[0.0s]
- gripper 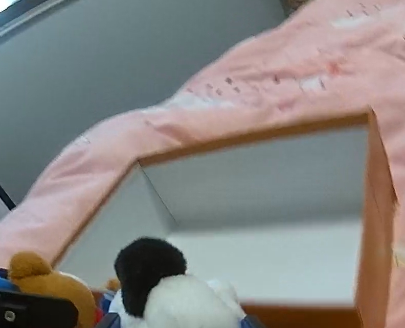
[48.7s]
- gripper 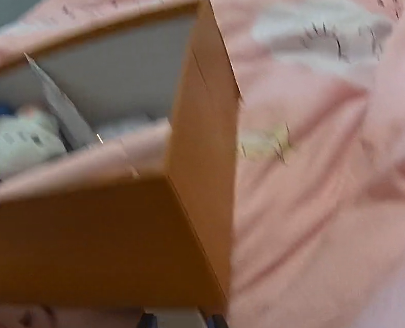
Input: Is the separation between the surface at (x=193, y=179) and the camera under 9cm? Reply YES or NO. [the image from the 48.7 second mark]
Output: NO.
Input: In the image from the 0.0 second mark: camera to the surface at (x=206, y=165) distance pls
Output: About 45.4cm.
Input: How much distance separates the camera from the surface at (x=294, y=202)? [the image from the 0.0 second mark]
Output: About 43.5cm.
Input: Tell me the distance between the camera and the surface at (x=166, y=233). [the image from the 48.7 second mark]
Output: About 17.5cm.
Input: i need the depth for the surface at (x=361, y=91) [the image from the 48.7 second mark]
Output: About 35.9cm.
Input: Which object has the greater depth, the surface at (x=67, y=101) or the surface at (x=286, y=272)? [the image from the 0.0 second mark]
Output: The surface at (x=67, y=101).
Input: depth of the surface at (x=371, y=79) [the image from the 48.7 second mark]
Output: About 36.6cm.
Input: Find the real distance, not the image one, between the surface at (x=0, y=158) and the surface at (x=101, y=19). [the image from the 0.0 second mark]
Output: About 74.5cm.
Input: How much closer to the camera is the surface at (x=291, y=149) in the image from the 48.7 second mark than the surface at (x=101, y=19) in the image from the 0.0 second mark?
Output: 127.6cm.
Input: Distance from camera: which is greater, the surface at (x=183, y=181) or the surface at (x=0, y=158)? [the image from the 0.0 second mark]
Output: The surface at (x=0, y=158).
